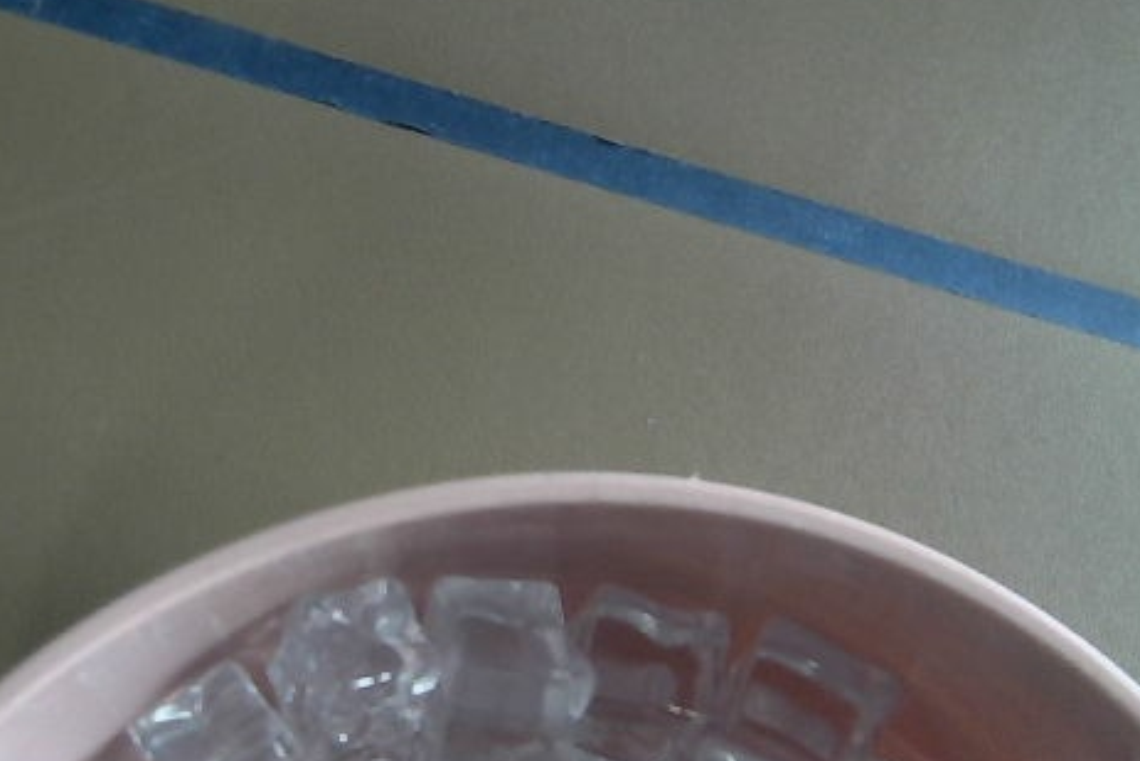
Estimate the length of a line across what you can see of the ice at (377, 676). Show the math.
Physical span ≈ 2.3 cm
Endpoints: (291, 720), (431, 650)
Span in pixels = √((431 - 291)² + (720 - 650)²) = 157 px
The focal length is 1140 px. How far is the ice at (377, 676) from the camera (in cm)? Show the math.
Distance = focal length × physical span / span in pixels = 1140 × 2.3 / 157 = 16.7 cm
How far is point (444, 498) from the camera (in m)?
0.13
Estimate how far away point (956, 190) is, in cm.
23.7
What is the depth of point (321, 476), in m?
0.23
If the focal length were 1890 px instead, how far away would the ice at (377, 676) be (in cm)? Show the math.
Distance = focal length × physical span / span in pixels = 1890 × 2.3 / 157 = 27.7 cm
